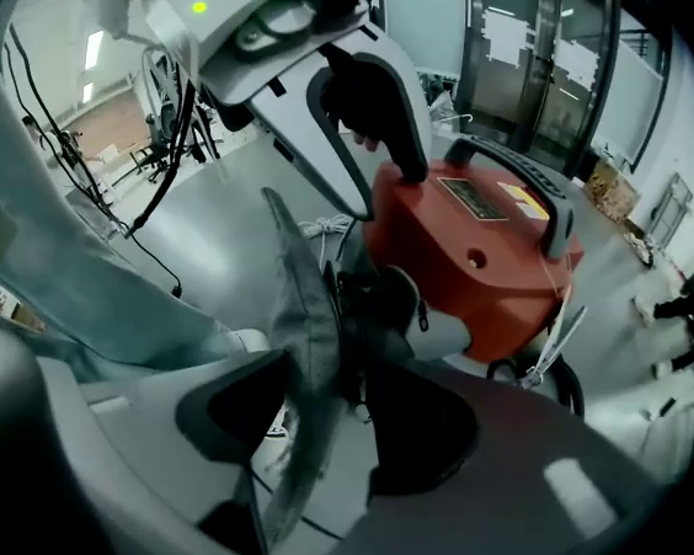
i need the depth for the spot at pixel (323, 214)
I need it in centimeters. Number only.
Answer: 82
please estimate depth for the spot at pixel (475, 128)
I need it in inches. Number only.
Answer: 63
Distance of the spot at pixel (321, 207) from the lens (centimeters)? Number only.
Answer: 85
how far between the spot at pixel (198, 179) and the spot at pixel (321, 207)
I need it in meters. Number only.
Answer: 1.31
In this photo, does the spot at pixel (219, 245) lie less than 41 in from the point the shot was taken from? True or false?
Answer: true
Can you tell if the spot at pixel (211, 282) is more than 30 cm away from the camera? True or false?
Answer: true
